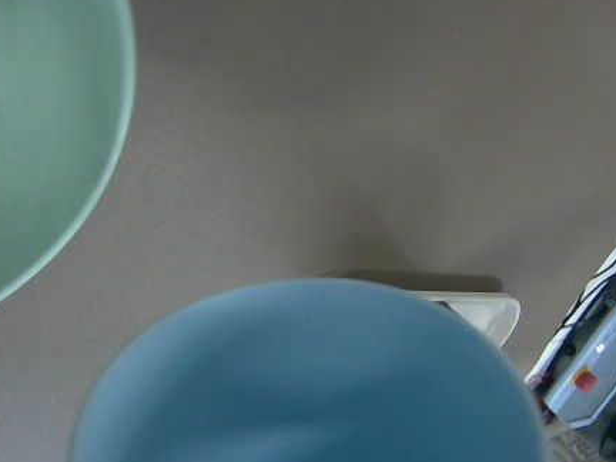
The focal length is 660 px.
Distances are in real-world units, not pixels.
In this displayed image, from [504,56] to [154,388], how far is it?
243 mm

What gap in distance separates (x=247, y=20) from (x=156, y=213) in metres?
0.08

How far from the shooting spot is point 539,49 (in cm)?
33.5

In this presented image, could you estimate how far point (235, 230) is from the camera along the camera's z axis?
11.33 inches

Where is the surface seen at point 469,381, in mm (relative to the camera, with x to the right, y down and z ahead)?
(40, 37, 171)

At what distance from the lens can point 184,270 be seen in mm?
284

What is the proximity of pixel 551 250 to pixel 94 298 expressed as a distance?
30.1cm

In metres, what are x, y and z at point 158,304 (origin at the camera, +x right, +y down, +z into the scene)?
(-0.064, 0.032, 0.286)

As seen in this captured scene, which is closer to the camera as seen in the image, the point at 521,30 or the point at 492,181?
the point at 521,30

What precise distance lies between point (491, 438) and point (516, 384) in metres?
0.01

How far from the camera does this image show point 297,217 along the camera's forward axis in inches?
11.97

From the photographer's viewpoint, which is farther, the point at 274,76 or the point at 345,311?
the point at 274,76

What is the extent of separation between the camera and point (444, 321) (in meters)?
0.17

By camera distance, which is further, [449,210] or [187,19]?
[449,210]

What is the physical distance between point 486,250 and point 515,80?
109 millimetres

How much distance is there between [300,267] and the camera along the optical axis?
32.2 cm

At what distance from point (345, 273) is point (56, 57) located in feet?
0.61

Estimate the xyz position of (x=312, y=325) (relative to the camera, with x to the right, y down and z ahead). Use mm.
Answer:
(1, 24, 171)

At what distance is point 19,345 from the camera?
0.26m

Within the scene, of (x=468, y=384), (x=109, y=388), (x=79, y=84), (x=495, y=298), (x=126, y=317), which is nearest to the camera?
(x=109, y=388)

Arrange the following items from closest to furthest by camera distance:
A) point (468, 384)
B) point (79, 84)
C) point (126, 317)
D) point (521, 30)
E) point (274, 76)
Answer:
point (468, 384), point (79, 84), point (274, 76), point (126, 317), point (521, 30)

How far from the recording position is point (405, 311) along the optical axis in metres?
0.17

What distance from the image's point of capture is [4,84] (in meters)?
0.20
